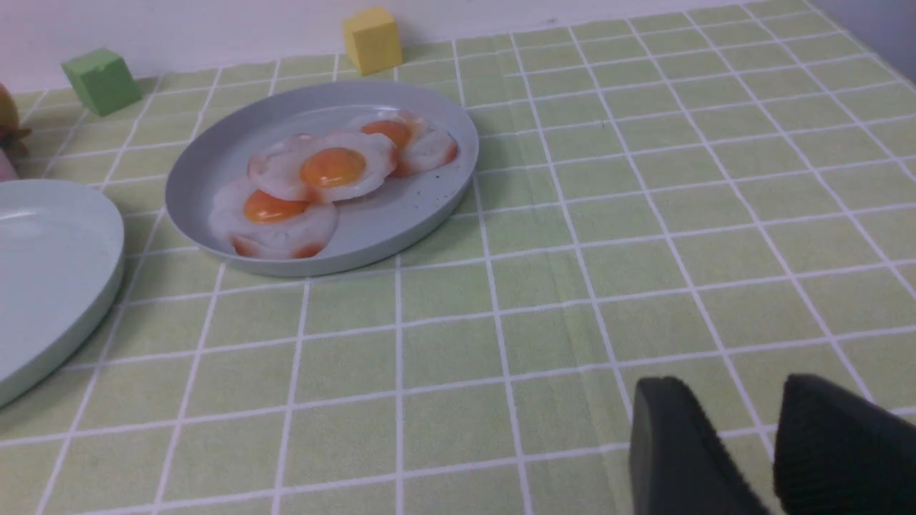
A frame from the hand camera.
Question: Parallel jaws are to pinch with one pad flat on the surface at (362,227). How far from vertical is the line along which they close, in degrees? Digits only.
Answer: 1

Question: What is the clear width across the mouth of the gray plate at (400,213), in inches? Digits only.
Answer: 7.1

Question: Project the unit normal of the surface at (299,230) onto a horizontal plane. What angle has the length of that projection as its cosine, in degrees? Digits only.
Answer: 87

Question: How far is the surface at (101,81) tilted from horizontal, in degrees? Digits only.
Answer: 89

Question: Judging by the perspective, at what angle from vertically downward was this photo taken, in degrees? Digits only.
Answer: 48

